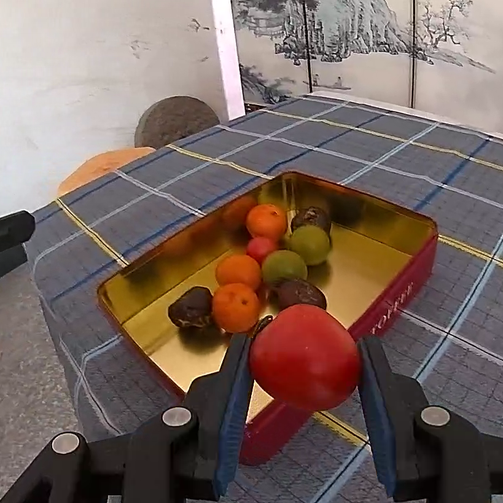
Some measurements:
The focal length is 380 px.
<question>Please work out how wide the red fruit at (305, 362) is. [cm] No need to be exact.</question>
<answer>3 centimeters</answer>
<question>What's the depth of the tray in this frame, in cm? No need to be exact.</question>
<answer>36 centimeters</answer>
